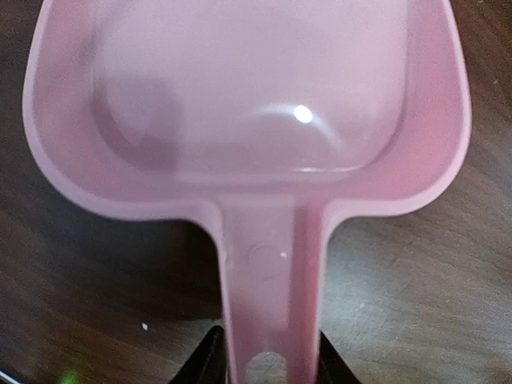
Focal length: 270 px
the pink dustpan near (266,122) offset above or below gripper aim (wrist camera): up by 0.074 m
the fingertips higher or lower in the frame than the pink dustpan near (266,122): lower
